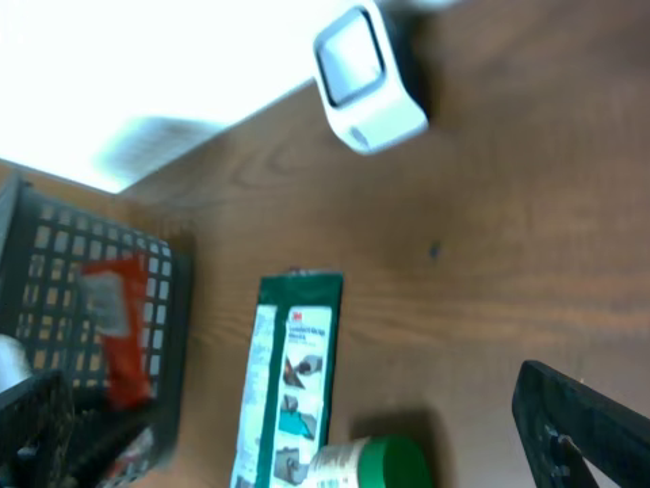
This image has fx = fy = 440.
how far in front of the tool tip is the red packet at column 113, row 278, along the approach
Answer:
114 mm
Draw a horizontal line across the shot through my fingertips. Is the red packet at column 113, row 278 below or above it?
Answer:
Above
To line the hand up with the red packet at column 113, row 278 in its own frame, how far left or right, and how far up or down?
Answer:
Left by 84 mm, down by 33 mm
